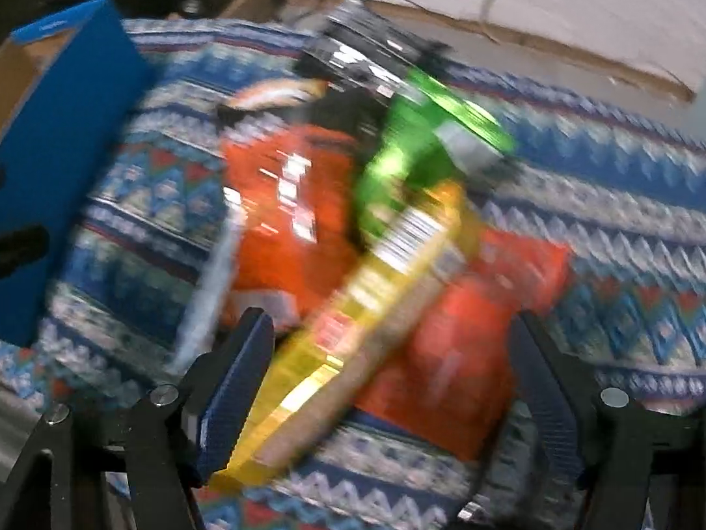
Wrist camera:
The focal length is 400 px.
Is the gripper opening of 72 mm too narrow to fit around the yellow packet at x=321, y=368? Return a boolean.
False
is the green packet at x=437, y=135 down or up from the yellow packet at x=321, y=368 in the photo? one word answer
Up.
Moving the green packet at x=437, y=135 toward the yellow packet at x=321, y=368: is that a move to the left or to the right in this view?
Left.
